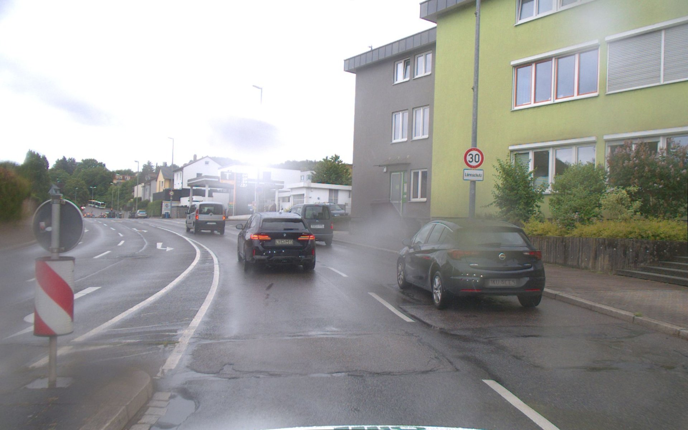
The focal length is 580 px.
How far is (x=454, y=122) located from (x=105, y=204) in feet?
72.3

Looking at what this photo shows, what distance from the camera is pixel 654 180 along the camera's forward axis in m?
15.8

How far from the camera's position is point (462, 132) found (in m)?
25.2

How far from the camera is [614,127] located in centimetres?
1946

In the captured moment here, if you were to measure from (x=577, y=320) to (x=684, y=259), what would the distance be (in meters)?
6.89

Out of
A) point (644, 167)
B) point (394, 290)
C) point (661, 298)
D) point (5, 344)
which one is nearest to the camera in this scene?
point (5, 344)

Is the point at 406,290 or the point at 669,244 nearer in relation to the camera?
the point at 406,290

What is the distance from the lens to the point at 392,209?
30.3 meters

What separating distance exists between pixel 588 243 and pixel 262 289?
9030mm

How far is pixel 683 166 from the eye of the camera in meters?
15.6

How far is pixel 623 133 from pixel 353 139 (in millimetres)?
19230

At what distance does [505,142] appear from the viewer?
23.2 m

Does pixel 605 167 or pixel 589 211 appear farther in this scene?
pixel 605 167

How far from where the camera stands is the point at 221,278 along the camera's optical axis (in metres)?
13.8

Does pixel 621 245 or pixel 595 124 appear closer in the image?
pixel 621 245

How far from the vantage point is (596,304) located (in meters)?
9.55

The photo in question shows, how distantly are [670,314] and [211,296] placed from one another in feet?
25.1

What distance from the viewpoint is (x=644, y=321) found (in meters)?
8.22

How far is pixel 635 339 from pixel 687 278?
5.95 meters

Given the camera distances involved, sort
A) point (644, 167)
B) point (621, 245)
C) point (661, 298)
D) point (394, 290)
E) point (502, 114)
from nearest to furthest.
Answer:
point (661, 298) → point (394, 290) → point (621, 245) → point (644, 167) → point (502, 114)

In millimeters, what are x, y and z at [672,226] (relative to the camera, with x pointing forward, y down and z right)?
(14412, 357, 8048)

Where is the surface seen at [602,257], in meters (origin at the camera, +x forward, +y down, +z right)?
(14.91, 1.14, 6.52)

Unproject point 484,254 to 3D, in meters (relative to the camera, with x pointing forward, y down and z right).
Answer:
(8.85, 0.63, 2.06)
